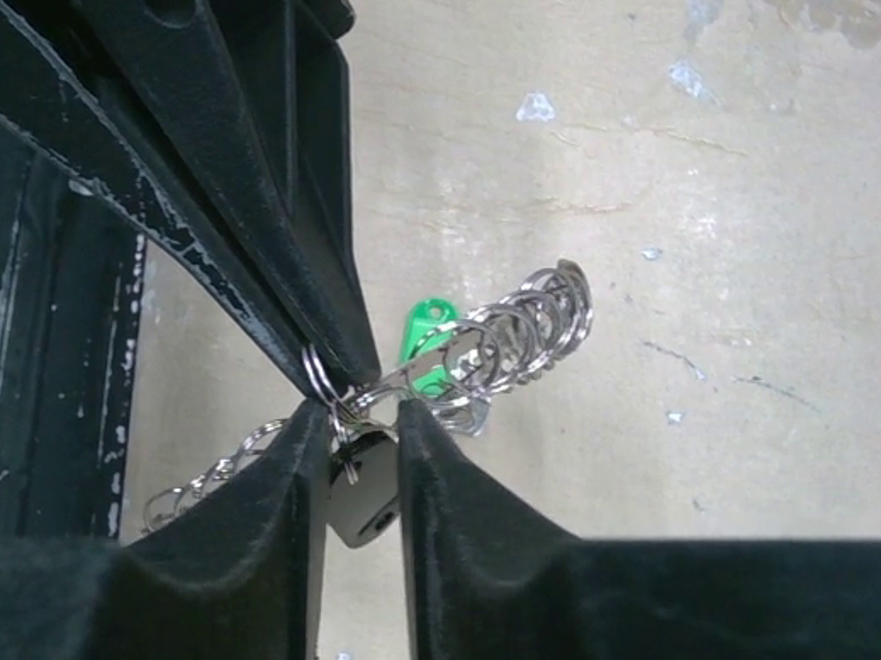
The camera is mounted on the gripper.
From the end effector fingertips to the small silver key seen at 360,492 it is 1.7 cm.
